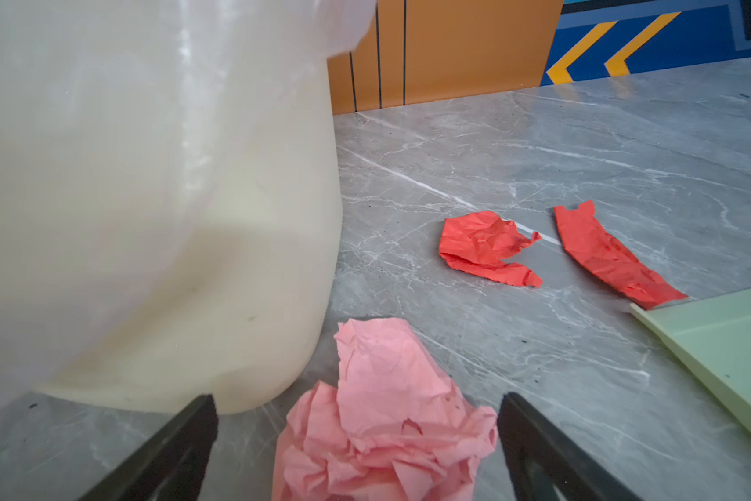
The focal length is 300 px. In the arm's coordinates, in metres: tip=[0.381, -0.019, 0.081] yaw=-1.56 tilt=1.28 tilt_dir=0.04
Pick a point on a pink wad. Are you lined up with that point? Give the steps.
Pink wad: pixel (385, 422)
Going straight down, the gripper lands at: (366, 452)
Gap right in the image ≈ 0.008 m
Gap up in the image ≈ 0.012 m
Image right, in the arm's axes = (cos(yaw), sin(yaw)) = (cos(-1.56), sin(-1.56)) = (0.011, -1.000)
Image up, in the arm's axes = (-sin(yaw), cos(yaw)) = (1.000, 0.011)
Move = gap right × image right + gap up × image up = 0.008 × (0.011, -1.000) + 0.012 × (1.000, 0.011) = (0.012, -0.008) m
Goal = tip + move = (0.381, -0.019) + (0.012, -0.008) = (0.393, -0.027) m
Distance to move = √(0.012² + (-0.008)²) = 0.014 m
Lined up (within 0.02 m)? 0.014 < 0.02, so yes
